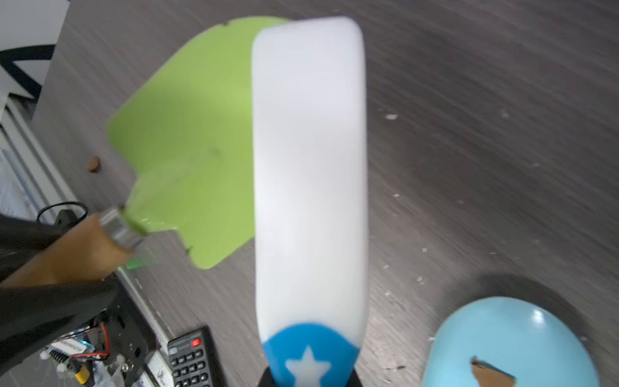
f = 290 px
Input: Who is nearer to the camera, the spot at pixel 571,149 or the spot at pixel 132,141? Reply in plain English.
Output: Between the spot at pixel 571,149 and the spot at pixel 132,141, the lens is nearest to the spot at pixel 132,141.
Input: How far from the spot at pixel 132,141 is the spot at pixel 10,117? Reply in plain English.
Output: Measured in 3D, the distance from the spot at pixel 10,117 to the spot at pixel 132,141 is 17.8 inches.
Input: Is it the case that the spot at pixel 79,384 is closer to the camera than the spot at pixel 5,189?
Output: yes
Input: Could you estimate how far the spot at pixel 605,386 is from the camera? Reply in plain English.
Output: Seen from the camera, the spot at pixel 605,386 lies at a depth of 5.3 inches.
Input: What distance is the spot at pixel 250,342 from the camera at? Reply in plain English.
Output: The depth at the spot at pixel 250,342 is 9.0 inches.
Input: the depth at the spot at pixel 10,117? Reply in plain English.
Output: Looking through the camera, the spot at pixel 10,117 is about 16.3 inches away.
